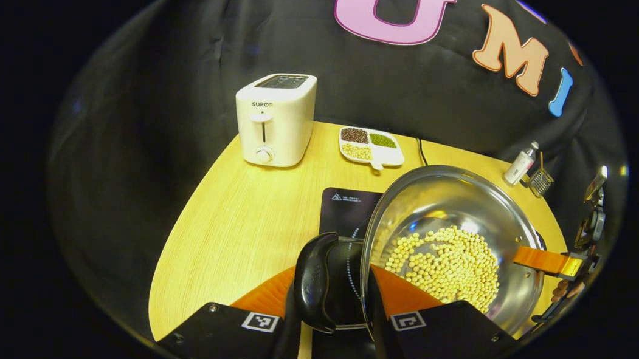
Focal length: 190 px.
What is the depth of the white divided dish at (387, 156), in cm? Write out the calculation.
Physical size ≈ 15.1 cm
Edges: (338, 141), (403, 156)
Size in the image = sqrt((403 - 338)^2 + (156 - 141)^2) = 67 px
Depth = focal length * physical size / size in the image = 190 * 15.1 / 67 = 42.8 cm
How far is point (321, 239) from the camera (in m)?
0.123
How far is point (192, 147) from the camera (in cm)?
51.1
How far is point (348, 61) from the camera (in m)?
0.377
